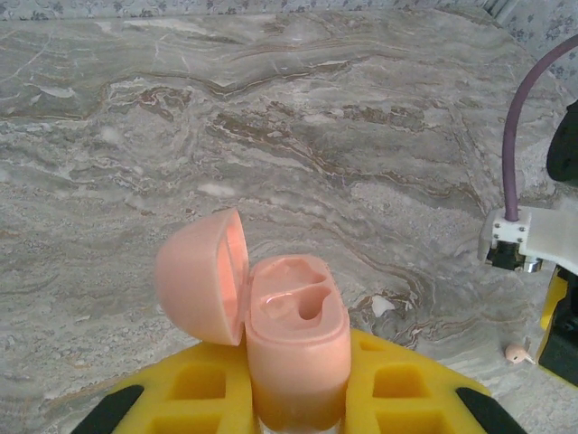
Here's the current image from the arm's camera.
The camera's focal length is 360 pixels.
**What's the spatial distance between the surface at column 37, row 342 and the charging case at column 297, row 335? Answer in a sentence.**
As the crow flies, the surface at column 37, row 342 to the charging case at column 297, row 335 is 24.7 cm.

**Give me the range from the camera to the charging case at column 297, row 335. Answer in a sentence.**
The charging case at column 297, row 335 has a depth from the camera of 6.1 cm.

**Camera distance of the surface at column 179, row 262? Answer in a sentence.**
The surface at column 179, row 262 lies at roughly 6.6 cm from the camera.

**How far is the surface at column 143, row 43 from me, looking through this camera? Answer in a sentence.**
In this image, the depth of the surface at column 143, row 43 is roughly 39.8 cm.

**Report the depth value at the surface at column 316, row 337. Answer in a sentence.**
As far as I can tell, the surface at column 316, row 337 is 6.1 cm from the camera.

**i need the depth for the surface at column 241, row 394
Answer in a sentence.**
From the viewpoint of this photo, the surface at column 241, row 394 is 6.1 cm away.

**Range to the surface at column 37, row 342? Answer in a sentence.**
The image puts the surface at column 37, row 342 at a depth of 23.1 cm.

